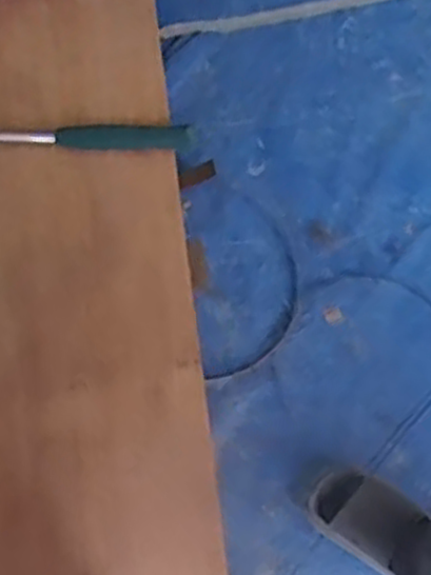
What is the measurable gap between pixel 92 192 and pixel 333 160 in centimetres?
74.7

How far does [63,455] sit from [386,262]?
31.71 inches

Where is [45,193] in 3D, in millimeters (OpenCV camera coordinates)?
(-157, -87, 748)

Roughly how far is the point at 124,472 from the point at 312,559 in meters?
0.65

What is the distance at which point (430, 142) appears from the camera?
4.611 ft

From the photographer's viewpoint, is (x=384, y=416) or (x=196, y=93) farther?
(x=196, y=93)

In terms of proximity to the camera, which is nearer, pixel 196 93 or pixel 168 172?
pixel 168 172

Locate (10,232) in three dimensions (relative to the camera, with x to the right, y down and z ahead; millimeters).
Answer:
(-189, -51, 740)

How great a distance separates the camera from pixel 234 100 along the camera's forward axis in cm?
146.0

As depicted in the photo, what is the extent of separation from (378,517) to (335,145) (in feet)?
2.04

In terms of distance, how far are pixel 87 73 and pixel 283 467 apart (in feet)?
2.39

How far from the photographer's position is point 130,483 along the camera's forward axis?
67.1 centimetres

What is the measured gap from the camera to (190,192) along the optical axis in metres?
1.38

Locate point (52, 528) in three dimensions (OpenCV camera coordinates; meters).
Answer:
(-0.137, 0.202, 0.667)

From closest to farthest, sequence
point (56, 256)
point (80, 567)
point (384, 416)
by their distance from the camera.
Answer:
point (80, 567), point (56, 256), point (384, 416)

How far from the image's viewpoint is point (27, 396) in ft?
2.28

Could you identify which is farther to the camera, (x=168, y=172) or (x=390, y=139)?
(x=390, y=139)

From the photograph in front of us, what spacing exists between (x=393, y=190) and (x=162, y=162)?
0.73 meters

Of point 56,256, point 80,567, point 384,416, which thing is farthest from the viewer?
point 384,416

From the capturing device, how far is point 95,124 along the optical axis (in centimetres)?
75.9

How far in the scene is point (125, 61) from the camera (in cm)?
77.7

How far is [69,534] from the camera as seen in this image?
0.67m

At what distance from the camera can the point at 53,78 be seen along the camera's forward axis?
0.77 m
